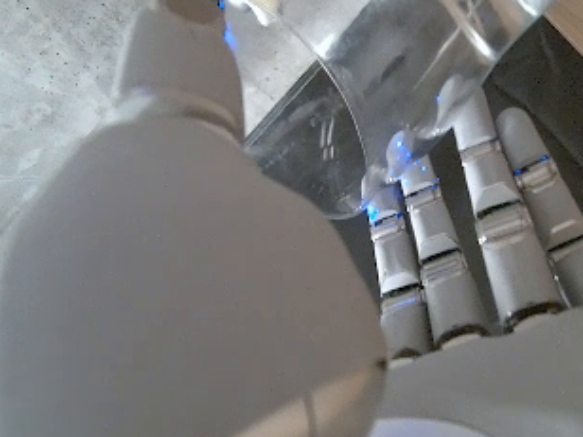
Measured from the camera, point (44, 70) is thirty-nine inches away.
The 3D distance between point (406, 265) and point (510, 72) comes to twenty-one inches.
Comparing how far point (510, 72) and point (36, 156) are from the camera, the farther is point (36, 156).
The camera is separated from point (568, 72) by nineteen inches.
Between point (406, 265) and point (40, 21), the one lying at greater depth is point (40, 21).
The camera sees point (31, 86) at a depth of forty inches.
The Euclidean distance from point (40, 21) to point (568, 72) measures thirty-six inches.
